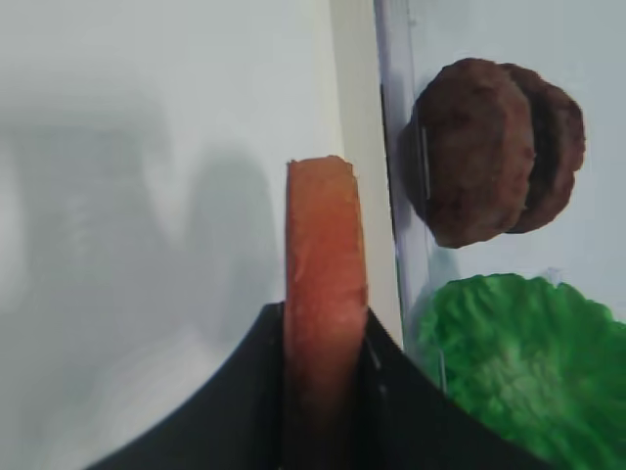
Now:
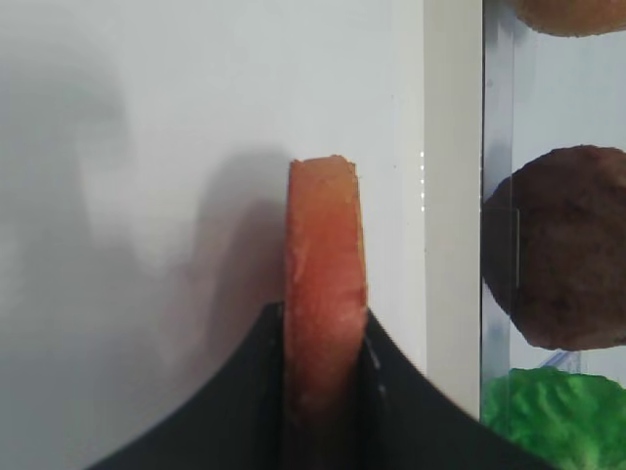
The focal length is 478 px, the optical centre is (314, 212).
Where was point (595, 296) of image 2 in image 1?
[476, 189]
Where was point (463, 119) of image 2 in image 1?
[362, 48]
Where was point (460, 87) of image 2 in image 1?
[357, 21]
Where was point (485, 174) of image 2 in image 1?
[384, 94]
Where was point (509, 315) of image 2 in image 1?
[424, 223]
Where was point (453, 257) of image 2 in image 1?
[366, 170]
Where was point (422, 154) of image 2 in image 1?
[335, 83]
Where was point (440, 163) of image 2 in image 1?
[350, 89]
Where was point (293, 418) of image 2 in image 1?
on the gripper
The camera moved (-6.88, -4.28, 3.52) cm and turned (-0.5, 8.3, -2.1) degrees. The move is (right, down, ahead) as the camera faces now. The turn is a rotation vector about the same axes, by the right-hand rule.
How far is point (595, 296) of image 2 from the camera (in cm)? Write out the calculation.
Same point in image 1: (476, 189)
Lens distortion: small
Corrected for the turn = (476, 189) rotated by (0.5, -8.3, 2.1) degrees = (403, 190)
Parallax in x = 403 - 595 = -192 px
Pixels from centre = 403 - 314 = 89 px
Depth = (focal length × move right - pixels from centre × move ahead) / parallax = (478 × (-6.88) - 89 × 3.52) / (-192) = (-3288.64 - 313.28) / (-192) = -3601.92 / (-192) = 18.8 cm
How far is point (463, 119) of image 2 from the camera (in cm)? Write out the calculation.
Same point in image 1: (362, 48)
Lens distortion: small
Corrected for the turn = (362, 48) rotated by (0.5, -8.3, 2.1) degrees = (299, 45)
Parallax in x = 299 - 463 = -164 px
Pixels from centre = 299 - 314 = -15 px
Depth = (focal length × move right - pixels from centre × move ahead) / parallax = (478 × (-6.88) - (-15) × 3.52) / (-164) = (-3288.64 - (-52.8)) / (-164) = -3235.84 / (-164) = 19.7 cm
